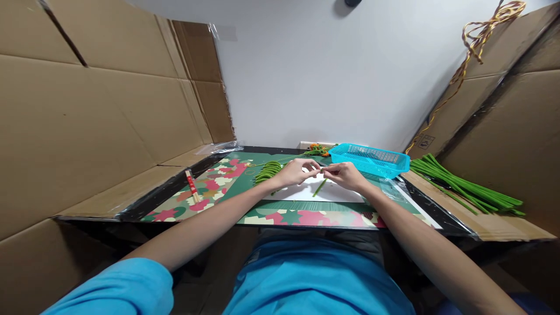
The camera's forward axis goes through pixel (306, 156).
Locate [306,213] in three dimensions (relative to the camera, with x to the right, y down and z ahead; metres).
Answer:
(0.000, 0.173, 0.322)

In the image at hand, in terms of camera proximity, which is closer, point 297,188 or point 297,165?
point 297,165

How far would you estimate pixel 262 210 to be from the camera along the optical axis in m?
0.32

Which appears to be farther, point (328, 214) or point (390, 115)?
point (390, 115)

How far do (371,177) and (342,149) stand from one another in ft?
0.81

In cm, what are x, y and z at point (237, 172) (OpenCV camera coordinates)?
(-22.7, 7.0, 46.5)

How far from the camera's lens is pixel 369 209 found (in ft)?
1.14

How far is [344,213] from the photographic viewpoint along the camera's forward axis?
328mm

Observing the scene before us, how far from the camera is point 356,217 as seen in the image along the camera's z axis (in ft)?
1.05

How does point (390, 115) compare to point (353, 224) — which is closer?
point (353, 224)

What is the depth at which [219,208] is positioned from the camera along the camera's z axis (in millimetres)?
255

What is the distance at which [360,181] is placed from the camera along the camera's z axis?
34.2 cm

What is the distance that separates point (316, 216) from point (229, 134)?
61.1cm

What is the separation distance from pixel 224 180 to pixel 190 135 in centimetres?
37.4

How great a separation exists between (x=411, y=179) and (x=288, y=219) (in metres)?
0.46

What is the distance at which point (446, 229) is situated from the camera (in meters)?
0.31

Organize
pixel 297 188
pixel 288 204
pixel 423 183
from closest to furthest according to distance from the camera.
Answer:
pixel 288 204
pixel 297 188
pixel 423 183

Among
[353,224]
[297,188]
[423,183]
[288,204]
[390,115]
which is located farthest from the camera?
[390,115]

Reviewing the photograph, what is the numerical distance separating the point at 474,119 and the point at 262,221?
738 millimetres

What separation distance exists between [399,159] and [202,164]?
76.6 centimetres

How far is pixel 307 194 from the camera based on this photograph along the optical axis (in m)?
0.38

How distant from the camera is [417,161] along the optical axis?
1.934 feet

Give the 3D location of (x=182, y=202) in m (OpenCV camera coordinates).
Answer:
(-0.291, 0.144, 0.328)
